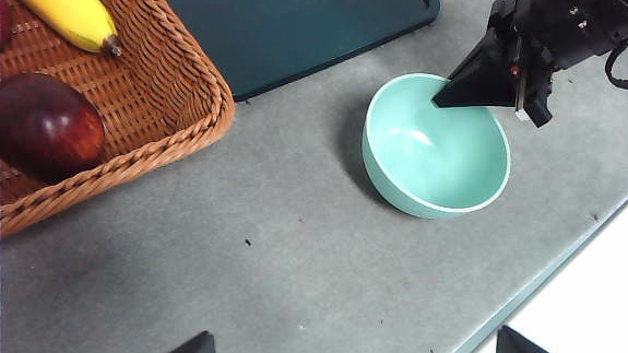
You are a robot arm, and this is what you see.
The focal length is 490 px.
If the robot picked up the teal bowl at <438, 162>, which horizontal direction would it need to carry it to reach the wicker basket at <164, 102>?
Left
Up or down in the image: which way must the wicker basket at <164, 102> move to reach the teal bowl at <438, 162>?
Down
